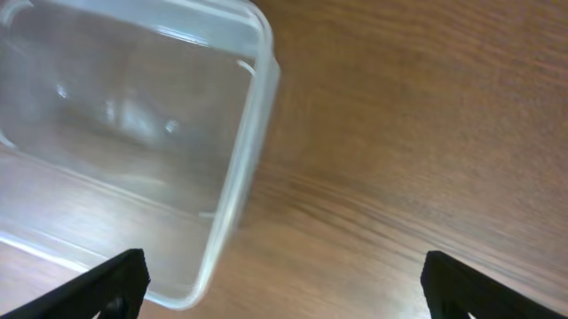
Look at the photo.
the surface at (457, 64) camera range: 230 mm
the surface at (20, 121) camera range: 300 mm
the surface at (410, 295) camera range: 256 mm
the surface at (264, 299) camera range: 280 mm
